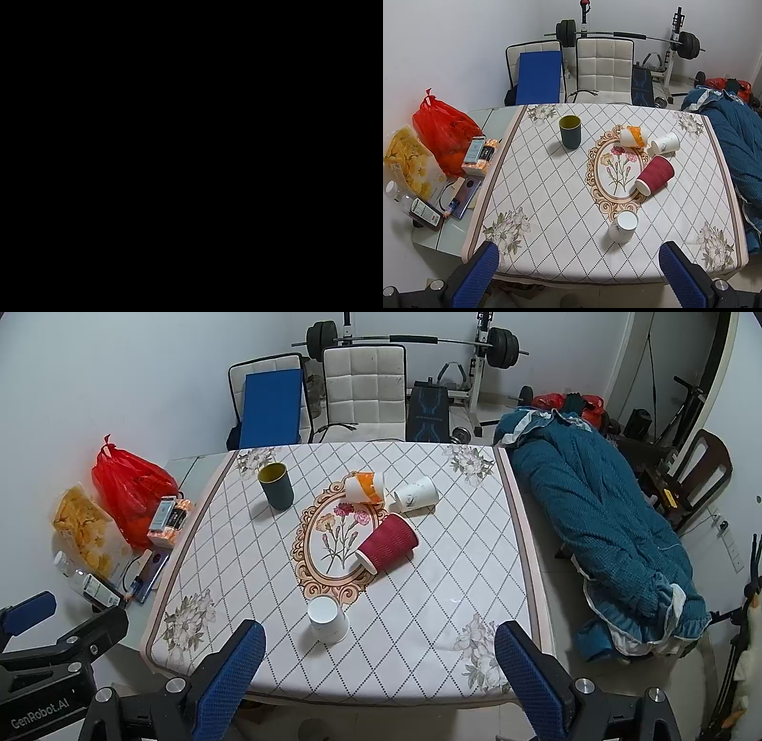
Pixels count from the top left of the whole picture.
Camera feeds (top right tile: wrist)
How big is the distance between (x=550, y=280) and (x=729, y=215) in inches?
24.51

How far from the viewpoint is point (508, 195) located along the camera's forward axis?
61.8cm

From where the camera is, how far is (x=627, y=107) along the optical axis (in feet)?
2.84

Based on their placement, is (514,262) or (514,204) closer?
(514,262)

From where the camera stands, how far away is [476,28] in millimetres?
873

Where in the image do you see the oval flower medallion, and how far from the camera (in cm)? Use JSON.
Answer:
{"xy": [617, 172], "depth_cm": 64.6}

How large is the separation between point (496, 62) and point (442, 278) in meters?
1.30

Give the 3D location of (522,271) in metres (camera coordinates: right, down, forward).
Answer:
(-0.140, 0.312, 0.462)

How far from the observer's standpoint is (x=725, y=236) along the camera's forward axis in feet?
1.51

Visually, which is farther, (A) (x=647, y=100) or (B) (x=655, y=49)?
(B) (x=655, y=49)

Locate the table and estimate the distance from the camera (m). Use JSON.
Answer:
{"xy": [642, 256], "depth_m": 0.463}

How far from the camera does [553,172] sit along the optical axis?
662mm

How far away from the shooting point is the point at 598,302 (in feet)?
3.03

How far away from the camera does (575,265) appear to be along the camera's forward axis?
463mm

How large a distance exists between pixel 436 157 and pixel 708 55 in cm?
300.5

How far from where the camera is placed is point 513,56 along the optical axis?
4.363ft

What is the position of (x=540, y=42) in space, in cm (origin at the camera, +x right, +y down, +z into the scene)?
(-23.1, -81.4, 127.8)

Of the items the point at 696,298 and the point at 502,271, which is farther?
the point at 502,271

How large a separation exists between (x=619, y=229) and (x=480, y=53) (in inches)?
45.15
